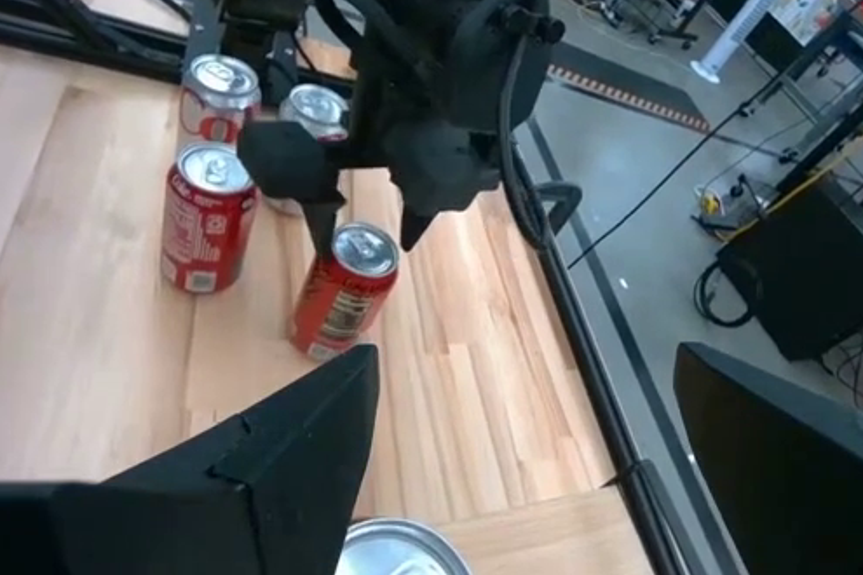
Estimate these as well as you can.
- Could you tell me how far to the left or right the silver-and-red can @ (211, 192) is from the fingers in millimeters?
- Left by 204 mm
- Looking down the gripper's axis, how far ahead of the tips is the silver-and-red can @ (211, 192) in millimeters?
- 300 mm
